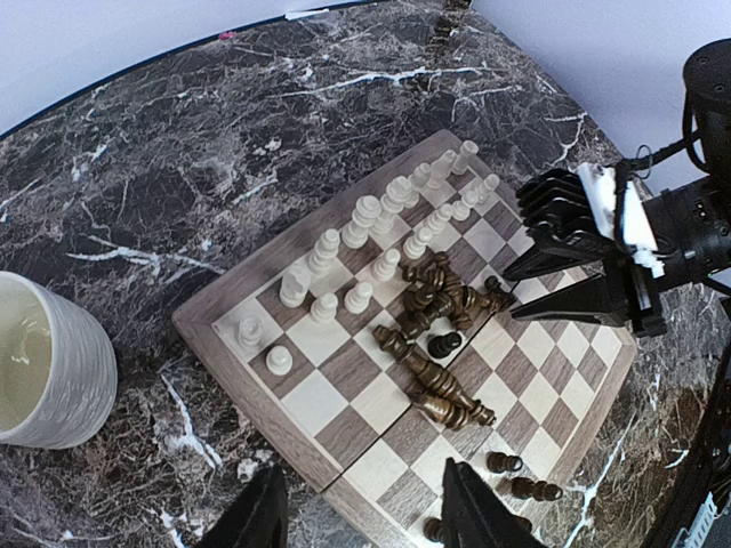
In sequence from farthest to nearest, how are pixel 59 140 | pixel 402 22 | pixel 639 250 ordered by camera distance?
1. pixel 402 22
2. pixel 59 140
3. pixel 639 250

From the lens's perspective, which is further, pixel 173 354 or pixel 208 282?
pixel 208 282

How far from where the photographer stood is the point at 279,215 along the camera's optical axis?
11.77 inches

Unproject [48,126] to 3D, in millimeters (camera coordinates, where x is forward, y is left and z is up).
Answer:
(276, 294, 143)

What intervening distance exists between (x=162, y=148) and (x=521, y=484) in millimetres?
384

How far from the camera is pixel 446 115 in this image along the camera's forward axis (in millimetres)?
389

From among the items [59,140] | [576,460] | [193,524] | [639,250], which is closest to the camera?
[639,250]

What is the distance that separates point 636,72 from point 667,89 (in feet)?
0.179

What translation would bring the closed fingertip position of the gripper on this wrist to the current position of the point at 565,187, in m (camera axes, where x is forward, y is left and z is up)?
(0.056, -0.087, 0.092)

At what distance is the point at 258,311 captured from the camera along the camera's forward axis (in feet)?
0.795

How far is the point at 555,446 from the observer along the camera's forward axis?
0.254 m

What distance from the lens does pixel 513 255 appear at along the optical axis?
30.7 cm

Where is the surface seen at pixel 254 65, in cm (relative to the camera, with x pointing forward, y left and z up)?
(35.4, 10.4, 21.6)

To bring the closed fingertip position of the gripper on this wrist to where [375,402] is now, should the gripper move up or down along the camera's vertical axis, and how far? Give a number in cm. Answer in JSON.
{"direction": "down", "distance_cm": 2.5}

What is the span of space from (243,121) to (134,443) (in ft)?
0.906

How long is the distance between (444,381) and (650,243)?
0.475 ft

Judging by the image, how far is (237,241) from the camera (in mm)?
282

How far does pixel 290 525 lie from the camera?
21.8 centimetres

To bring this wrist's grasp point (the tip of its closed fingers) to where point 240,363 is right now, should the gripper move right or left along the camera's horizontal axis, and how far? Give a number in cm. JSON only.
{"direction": "left", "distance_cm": 7.2}

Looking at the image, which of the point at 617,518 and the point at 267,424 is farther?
the point at 617,518

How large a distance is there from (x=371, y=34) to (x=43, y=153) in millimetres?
387

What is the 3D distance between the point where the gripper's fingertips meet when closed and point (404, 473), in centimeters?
15.2

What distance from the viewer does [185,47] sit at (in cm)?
36.2

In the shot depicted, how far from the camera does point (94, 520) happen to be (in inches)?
7.27

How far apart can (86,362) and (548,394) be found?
31.4 centimetres

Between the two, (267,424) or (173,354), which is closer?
(267,424)

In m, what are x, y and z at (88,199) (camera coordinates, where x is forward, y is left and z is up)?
(0.264, 0.217, 0.062)
